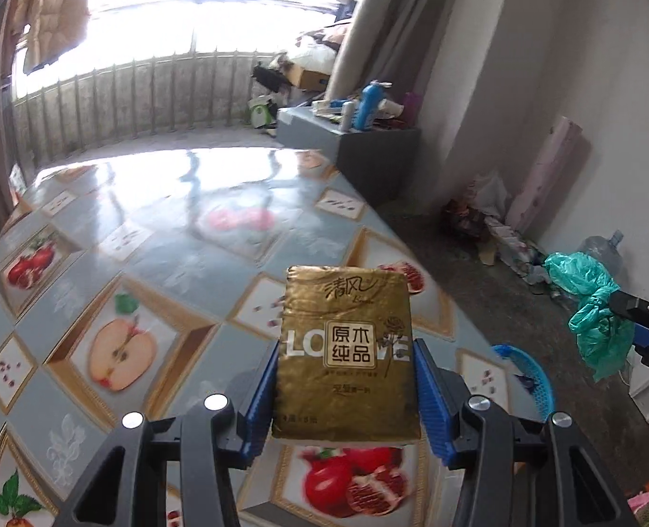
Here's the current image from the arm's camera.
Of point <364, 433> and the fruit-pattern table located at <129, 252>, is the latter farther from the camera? Yes
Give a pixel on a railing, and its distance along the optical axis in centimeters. <129, 95>, 144.5 cm
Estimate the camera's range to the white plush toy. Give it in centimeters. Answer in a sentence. I can't see the white plush toy here.
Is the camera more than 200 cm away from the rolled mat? No
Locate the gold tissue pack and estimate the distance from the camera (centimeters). <345, 337>, 11.1 cm
